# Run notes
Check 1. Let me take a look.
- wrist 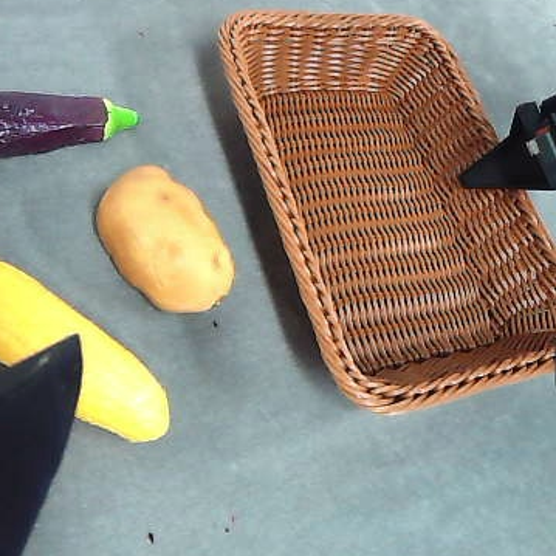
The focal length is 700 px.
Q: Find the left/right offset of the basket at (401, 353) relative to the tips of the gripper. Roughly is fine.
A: Right: 53 millimeters.
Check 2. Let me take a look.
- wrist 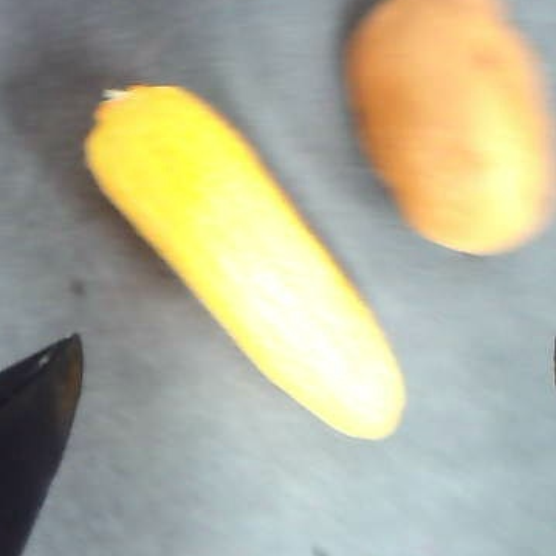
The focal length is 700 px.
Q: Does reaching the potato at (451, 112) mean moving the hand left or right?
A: Right.
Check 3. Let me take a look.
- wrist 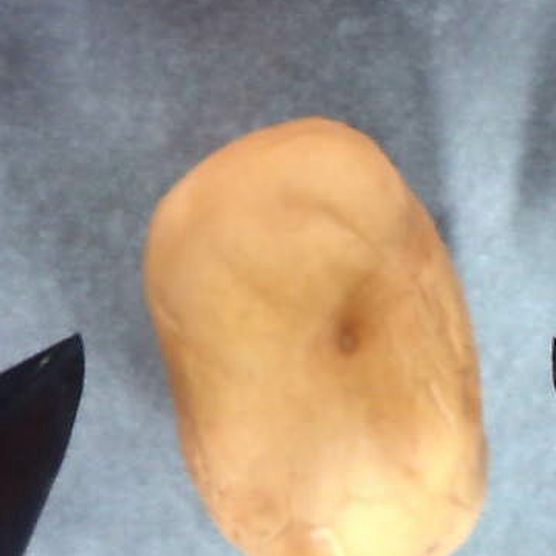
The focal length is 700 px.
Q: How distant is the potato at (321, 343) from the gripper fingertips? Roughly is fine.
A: 22 millimeters.
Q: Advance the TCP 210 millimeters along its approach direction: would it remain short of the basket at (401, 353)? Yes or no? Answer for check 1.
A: Yes.
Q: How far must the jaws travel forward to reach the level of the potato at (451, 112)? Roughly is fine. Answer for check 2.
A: 101 millimeters.
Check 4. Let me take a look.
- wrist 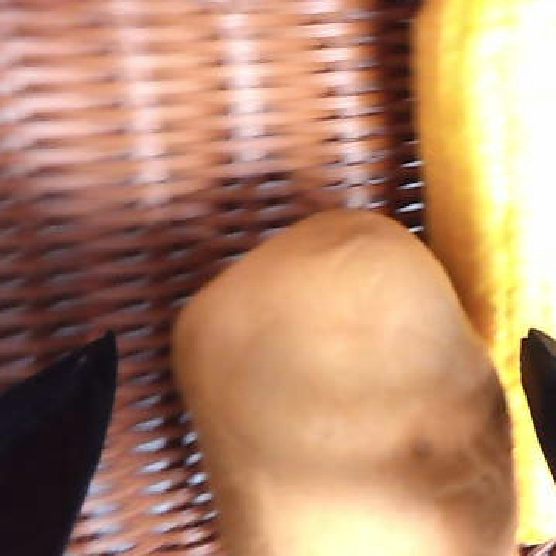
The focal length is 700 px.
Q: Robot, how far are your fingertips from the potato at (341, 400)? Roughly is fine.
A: 15 millimeters.
